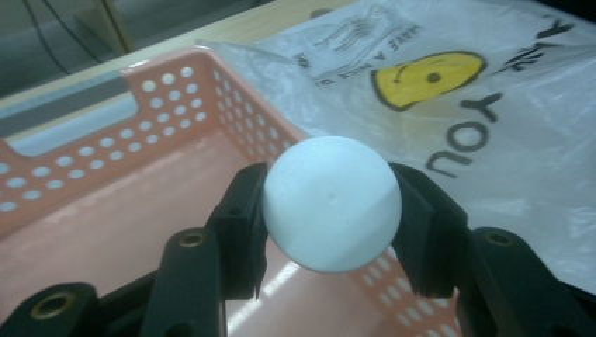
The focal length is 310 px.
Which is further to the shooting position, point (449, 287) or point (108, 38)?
point (108, 38)

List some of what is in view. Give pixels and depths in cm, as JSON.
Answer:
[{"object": "bag", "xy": [491, 106], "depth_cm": 32.8}]

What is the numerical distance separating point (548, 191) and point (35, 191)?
16.45 inches

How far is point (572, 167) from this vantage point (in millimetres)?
286

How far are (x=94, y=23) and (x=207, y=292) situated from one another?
5.369 feet

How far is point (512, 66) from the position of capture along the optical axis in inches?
14.48

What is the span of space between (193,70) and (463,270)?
0.762 ft

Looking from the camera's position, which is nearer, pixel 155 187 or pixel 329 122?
pixel 155 187

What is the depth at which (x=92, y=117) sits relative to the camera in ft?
0.94

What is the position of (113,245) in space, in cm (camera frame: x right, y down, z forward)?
(-13.6, 5.6, 22.3)

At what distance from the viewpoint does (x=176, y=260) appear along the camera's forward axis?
0.06 metres

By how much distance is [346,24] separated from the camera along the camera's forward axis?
0.40 metres

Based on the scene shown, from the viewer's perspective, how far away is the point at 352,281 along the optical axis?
217 millimetres

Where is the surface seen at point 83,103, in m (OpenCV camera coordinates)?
(-0.146, -0.045, 0.206)

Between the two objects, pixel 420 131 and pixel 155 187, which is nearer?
pixel 155 187

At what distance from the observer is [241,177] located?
0.293 ft

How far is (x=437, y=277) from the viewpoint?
0.07m

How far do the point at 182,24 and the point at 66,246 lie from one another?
1.53 metres
